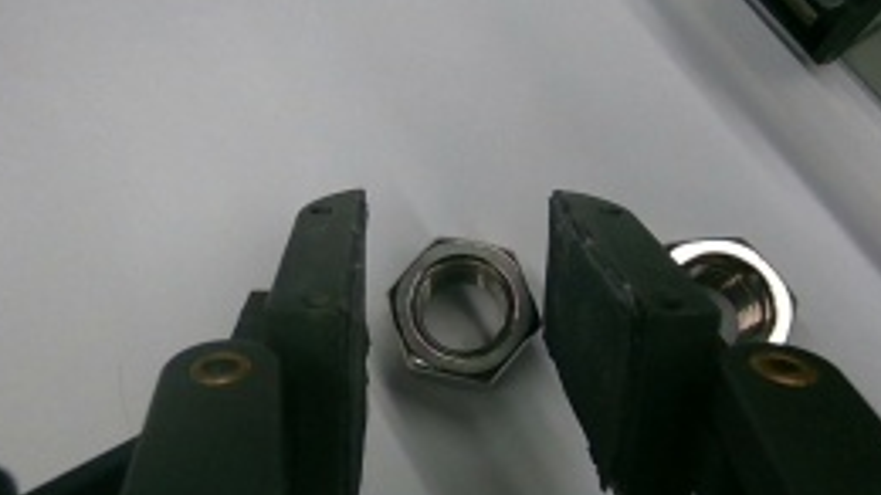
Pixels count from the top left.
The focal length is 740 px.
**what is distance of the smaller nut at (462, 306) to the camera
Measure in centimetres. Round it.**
12

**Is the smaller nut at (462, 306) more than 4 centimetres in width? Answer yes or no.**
No

